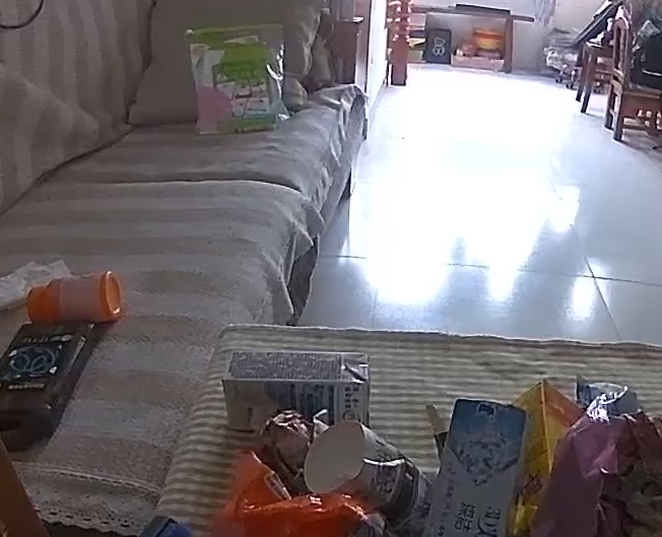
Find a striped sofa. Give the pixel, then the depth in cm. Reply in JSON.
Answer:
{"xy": [44, 199], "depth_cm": 113.0}

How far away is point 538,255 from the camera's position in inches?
68.94

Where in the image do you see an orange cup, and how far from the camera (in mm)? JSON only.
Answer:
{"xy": [77, 295], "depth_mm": 698}

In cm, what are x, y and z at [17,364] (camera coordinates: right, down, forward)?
(-34.4, 9.1, 61.3)

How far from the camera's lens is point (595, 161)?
8.444 feet

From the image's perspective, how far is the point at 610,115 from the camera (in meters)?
3.089

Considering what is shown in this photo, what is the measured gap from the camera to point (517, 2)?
4.284 m

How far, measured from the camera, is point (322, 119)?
154.1 centimetres

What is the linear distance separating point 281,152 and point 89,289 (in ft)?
2.262

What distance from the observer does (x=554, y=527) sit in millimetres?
313

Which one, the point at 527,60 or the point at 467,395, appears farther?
the point at 527,60

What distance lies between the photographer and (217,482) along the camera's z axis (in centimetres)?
43.3

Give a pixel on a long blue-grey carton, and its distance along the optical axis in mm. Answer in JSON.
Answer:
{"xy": [466, 521], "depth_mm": 329}

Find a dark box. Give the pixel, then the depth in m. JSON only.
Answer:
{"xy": [35, 367], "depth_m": 0.608}

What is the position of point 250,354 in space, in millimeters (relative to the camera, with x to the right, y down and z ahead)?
(-64, 66, 486)

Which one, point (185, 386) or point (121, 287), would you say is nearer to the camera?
point (185, 386)

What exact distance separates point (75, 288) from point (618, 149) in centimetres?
274.3

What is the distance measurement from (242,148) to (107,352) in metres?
0.749

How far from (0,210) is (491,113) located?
2.722 meters

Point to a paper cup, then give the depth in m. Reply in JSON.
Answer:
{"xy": [351, 463], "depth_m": 0.360}

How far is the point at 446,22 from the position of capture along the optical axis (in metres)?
4.435
